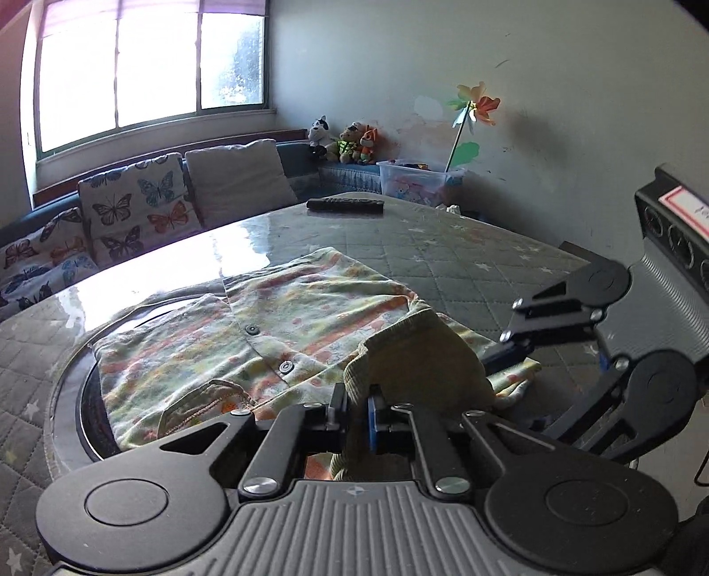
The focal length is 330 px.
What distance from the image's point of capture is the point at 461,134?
143.6cm

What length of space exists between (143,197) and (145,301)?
139.9 cm

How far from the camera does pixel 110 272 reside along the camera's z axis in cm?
43.3

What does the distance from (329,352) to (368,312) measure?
6.8cm

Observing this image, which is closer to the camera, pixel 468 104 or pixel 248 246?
pixel 248 246

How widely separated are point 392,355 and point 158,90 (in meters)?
2.874

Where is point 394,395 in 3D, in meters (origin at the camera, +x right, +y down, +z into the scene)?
(0.018, 0.043, 0.167)

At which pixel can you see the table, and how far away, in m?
(465,266), 0.447 m

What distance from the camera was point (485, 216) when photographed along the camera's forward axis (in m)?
1.644

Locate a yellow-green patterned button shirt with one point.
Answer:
(284, 328)

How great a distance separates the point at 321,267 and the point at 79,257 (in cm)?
146.3

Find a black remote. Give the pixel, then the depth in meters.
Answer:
(346, 205), 0.667 meters

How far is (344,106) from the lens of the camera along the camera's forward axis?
2.003 metres

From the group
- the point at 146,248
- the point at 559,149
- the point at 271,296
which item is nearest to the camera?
the point at 271,296

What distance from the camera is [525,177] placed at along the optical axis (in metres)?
1.424

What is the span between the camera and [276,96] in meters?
2.414

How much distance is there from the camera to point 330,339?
0.300 m

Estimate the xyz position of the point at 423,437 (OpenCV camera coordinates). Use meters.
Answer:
(0.017, 0.034, 0.083)

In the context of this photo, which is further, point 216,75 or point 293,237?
point 216,75

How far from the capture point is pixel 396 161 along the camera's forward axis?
177.7 centimetres
